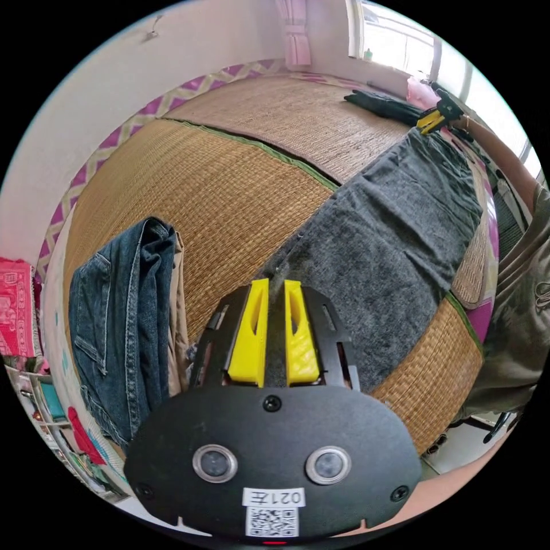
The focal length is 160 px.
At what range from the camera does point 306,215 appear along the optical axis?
39.8cm

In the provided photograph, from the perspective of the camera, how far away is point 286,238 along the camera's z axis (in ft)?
1.250

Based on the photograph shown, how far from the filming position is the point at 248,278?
0.367m

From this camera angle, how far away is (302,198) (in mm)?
416

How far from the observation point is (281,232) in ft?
1.292
